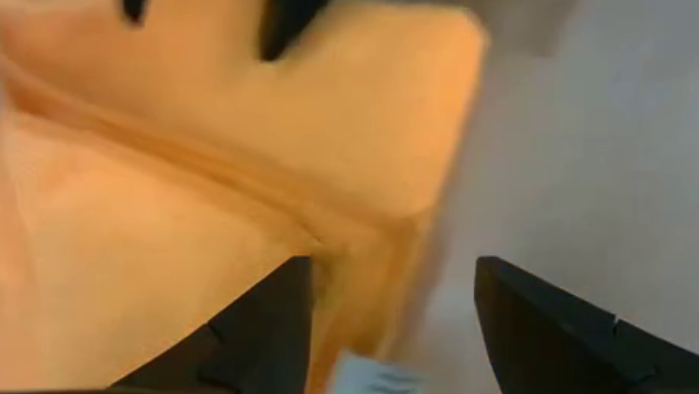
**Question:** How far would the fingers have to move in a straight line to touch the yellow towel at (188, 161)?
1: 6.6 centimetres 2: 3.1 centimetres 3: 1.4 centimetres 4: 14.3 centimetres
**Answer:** 1: 6.6 centimetres

